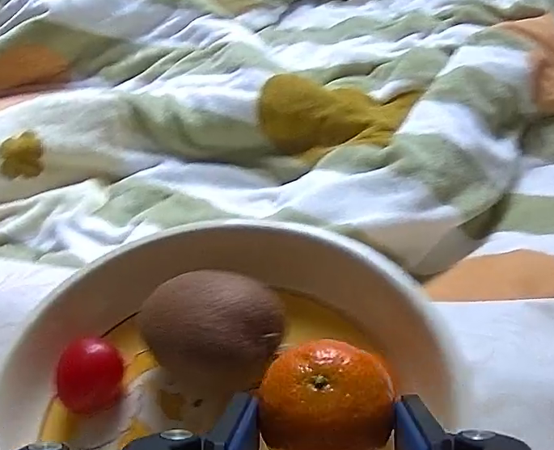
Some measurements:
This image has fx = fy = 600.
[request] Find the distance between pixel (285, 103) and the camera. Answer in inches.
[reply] 24.6
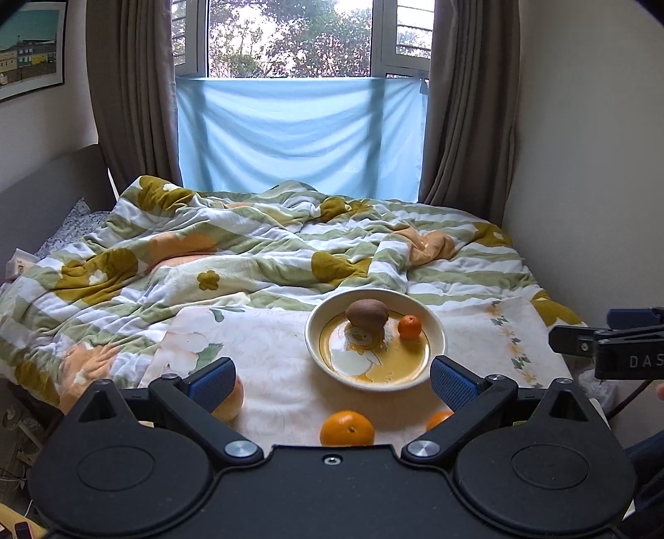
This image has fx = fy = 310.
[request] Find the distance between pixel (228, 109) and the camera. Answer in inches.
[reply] 51.0
